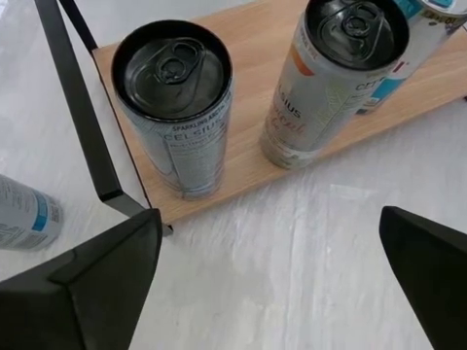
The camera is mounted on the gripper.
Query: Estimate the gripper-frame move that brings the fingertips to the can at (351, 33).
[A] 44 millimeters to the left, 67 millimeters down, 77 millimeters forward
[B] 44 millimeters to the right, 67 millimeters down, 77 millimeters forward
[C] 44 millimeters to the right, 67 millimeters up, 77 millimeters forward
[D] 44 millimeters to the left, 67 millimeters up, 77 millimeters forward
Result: [C] 44 millimeters to the right, 67 millimeters up, 77 millimeters forward
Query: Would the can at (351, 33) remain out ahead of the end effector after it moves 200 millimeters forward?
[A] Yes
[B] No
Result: [B] No
